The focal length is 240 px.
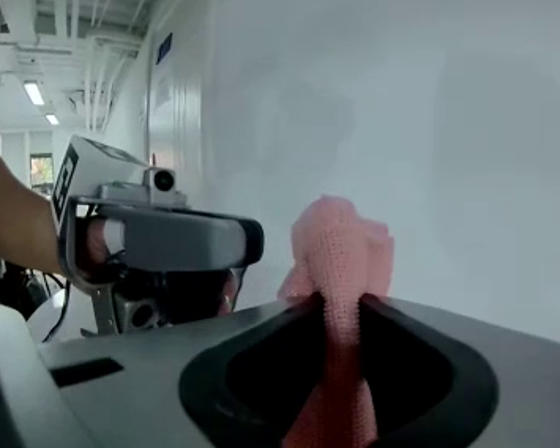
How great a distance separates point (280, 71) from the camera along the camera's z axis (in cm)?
45.0

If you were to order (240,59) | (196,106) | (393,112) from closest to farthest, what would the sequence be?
1. (393,112)
2. (240,59)
3. (196,106)

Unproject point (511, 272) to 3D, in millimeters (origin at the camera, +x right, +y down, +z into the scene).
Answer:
(315, 86, 239)

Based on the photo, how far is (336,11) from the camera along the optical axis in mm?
316

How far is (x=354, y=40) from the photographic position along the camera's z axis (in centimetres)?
31.2

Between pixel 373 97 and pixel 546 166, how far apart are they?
27.7 cm

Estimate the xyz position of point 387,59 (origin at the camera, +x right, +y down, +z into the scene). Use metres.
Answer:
(0.156, -0.254, 0.284)

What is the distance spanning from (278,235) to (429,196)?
1.198 feet

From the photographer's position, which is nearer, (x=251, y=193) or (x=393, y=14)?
(x=393, y=14)

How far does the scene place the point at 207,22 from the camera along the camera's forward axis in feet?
2.044

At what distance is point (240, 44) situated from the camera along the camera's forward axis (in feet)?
1.719

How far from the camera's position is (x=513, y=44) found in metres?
0.151

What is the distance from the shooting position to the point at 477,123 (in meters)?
0.224

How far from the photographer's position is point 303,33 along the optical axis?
38.1 cm

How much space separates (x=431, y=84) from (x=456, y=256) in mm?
263

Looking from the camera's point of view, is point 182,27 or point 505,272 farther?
point 182,27

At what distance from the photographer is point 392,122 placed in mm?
313

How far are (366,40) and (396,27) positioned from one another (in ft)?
0.182

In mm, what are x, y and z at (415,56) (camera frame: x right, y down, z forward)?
(189, -244, 252)

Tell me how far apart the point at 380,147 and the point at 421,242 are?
16.7cm

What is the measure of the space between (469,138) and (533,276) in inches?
8.79

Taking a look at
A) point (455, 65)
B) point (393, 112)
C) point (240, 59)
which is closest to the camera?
point (455, 65)

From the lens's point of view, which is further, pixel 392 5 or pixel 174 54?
pixel 174 54
